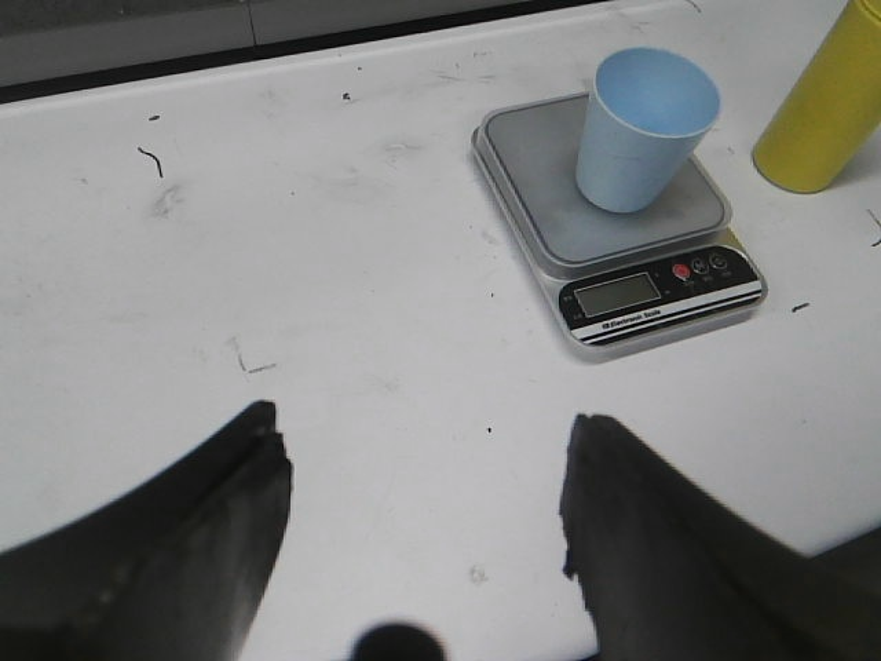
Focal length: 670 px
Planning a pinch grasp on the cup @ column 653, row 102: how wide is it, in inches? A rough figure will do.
3 inches
